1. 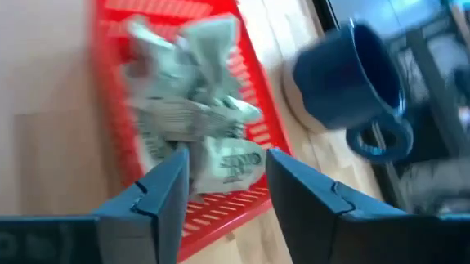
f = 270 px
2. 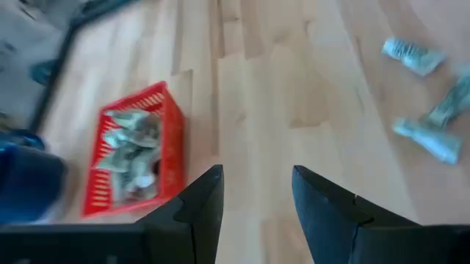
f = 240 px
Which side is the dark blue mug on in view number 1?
right
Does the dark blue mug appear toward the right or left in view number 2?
left
